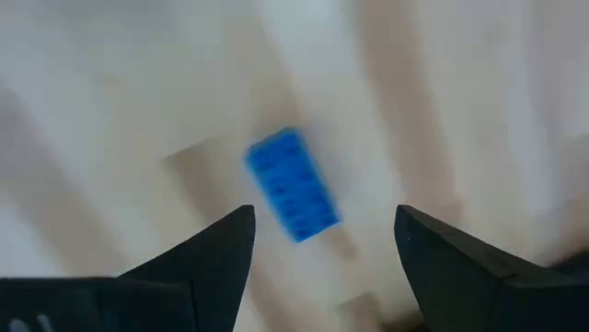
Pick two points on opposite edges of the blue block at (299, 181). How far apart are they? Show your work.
True size ≈ 3.2 cm
Edges: (266, 198), (317, 172)
Size in pixels = √((317 - 266)² + (198 - 172)²) = 57 px
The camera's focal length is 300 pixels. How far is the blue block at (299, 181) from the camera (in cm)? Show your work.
Distance from the camera = focal length · true size / size in pixels = 300 · 3.2 / 57 = 16.8 cm
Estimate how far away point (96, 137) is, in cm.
16.2
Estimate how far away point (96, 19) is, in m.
0.145
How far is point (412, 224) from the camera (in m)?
0.091
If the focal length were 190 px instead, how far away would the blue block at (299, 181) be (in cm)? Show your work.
Distance from the camera = focal length · true size / size in pixels = 190 · 3.2 / 57 = 10.7 cm
